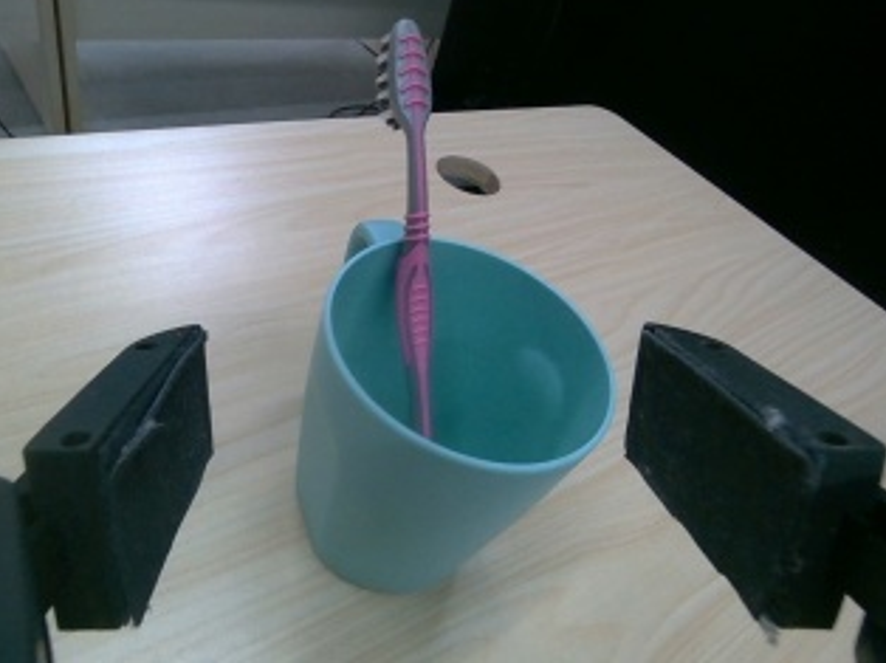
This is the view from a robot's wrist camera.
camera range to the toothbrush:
180 millimeters
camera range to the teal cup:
162 millimeters
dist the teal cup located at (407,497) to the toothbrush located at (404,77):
120 millimeters
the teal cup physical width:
74 millimeters
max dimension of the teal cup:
120 millimeters
